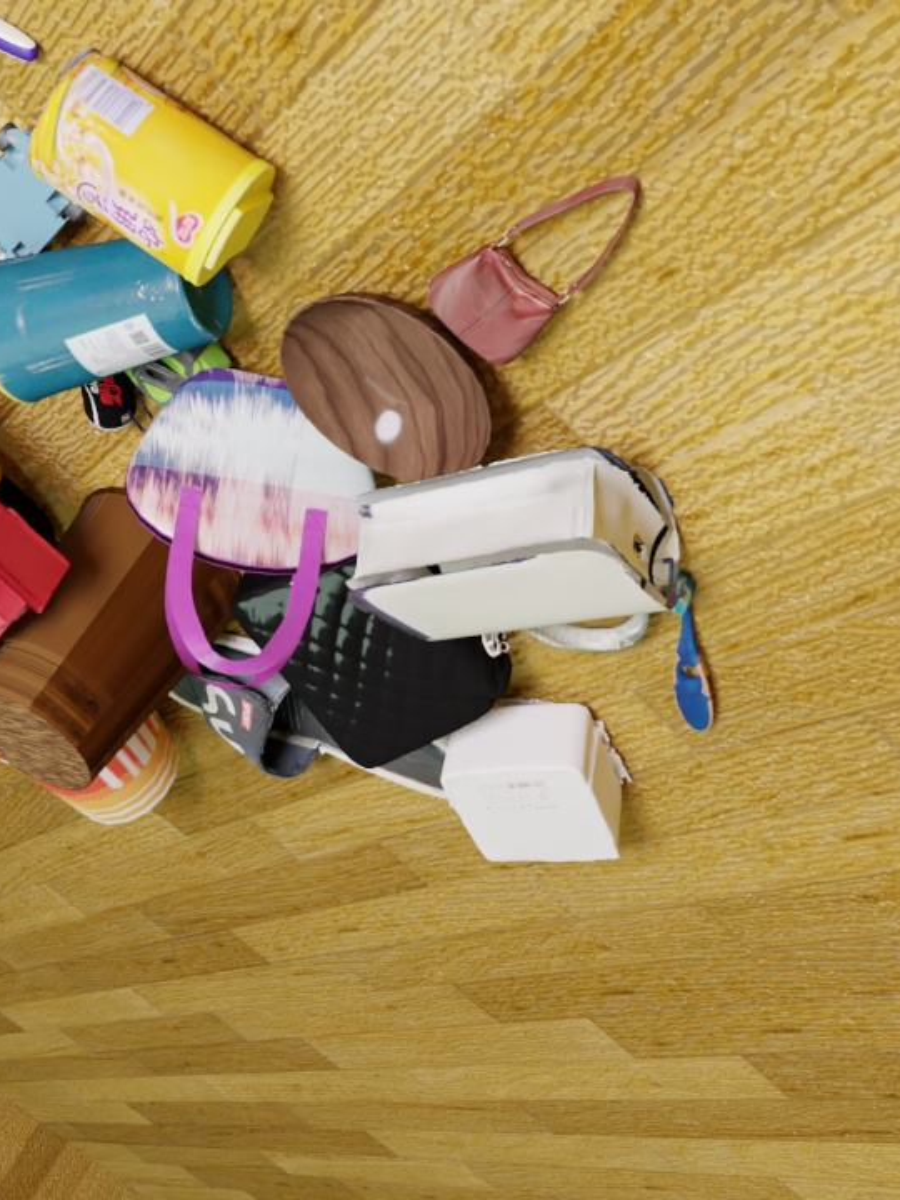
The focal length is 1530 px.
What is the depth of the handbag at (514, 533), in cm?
80.8
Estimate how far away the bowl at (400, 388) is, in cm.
78.0
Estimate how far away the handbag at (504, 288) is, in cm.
68.5
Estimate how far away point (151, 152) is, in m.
0.693
